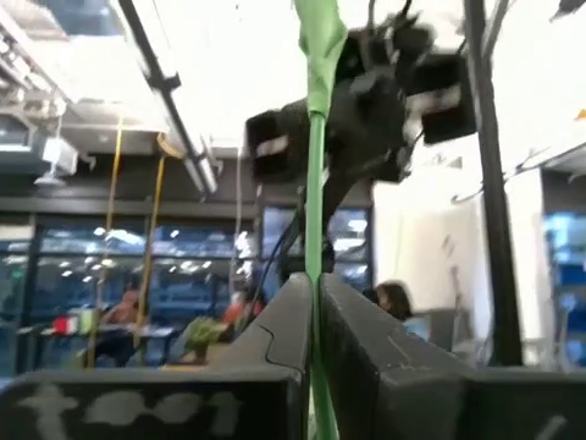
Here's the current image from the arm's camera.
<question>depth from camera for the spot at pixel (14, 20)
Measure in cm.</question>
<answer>276.0 cm</answer>
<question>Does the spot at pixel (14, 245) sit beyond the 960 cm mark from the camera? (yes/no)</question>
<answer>No</answer>
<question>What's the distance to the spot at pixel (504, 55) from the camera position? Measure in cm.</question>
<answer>284.3 cm</answer>
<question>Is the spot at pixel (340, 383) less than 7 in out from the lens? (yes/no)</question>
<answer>Yes</answer>
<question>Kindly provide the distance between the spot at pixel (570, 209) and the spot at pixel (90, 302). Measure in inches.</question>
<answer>224.9 in</answer>
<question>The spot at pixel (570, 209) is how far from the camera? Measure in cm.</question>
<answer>473.8 cm</answer>
